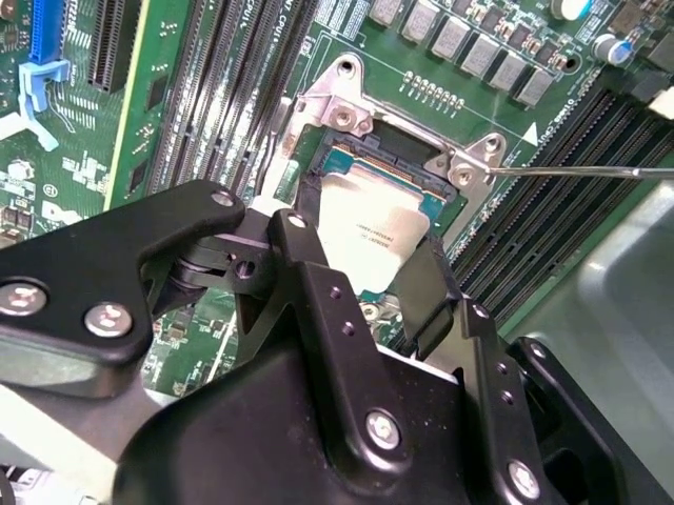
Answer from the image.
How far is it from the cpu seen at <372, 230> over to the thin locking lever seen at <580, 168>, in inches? 2.6 in
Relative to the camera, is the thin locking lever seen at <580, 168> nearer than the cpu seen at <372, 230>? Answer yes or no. yes
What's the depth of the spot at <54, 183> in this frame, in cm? 15.5 cm
